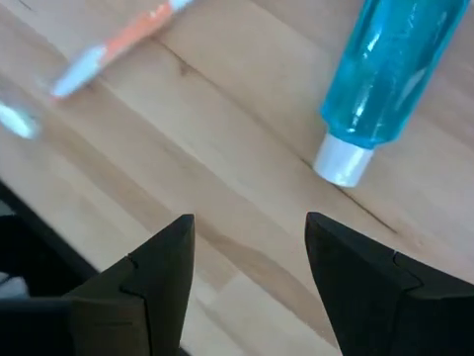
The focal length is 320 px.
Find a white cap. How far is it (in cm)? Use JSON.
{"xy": [343, 161], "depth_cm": 14.6}
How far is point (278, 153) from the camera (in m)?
0.177
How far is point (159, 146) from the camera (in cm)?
21.0
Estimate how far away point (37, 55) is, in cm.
23.2
